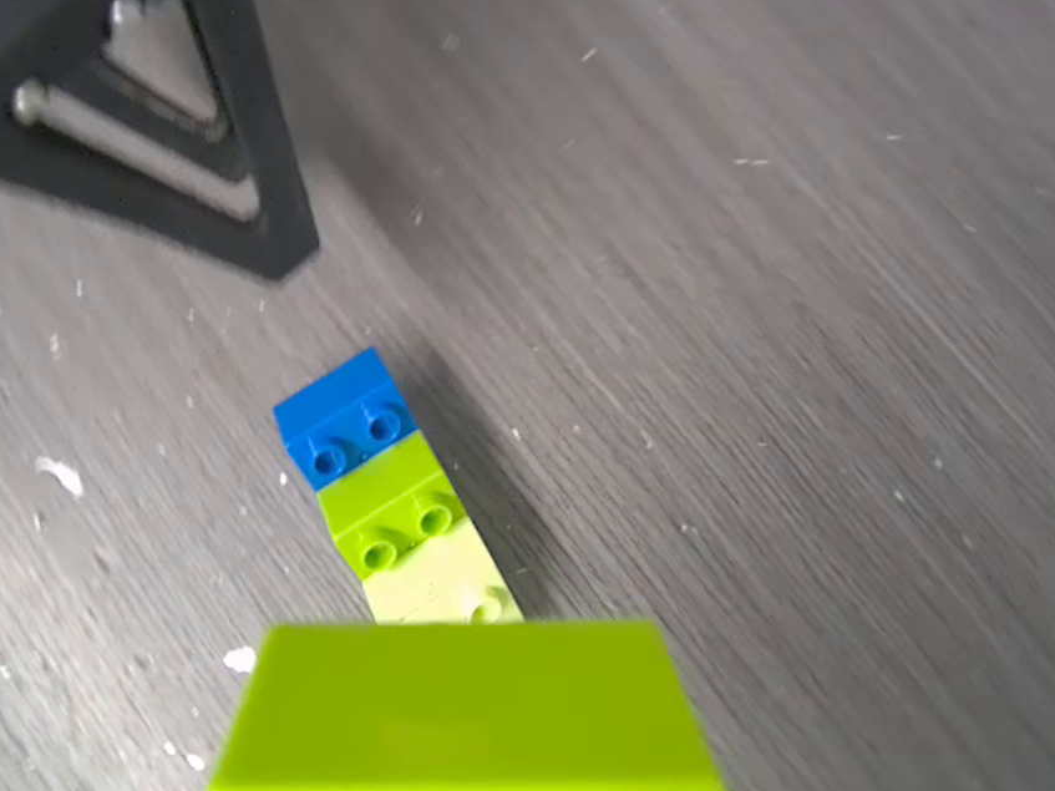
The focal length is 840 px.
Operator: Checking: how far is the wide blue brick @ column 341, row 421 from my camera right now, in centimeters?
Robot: 21.2 cm
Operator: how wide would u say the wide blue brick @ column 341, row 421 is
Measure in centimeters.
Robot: 3.1 cm
